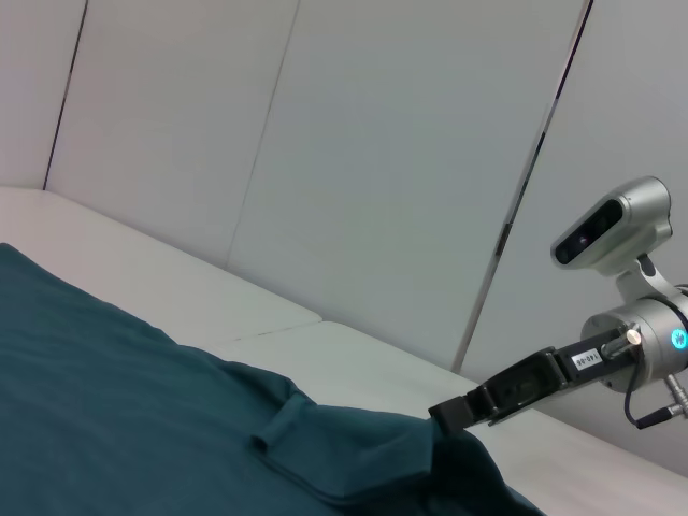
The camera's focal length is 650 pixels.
Operator: Give the depth of pixel (x=215, y=300) relative to the camera.
(A) 39 cm (B) 19 cm (C) 9 cm (D) 80 cm
Robot: (D) 80 cm
Operator: Which is closer: pixel (x=595, y=89), pixel (x=51, y=439)?
(A) pixel (x=595, y=89) (B) pixel (x=51, y=439)
Robot: (B) pixel (x=51, y=439)
Operator: the camera and pixel (x=549, y=68) more than 30 cm apart?
(A) No (B) Yes
Robot: (B) Yes
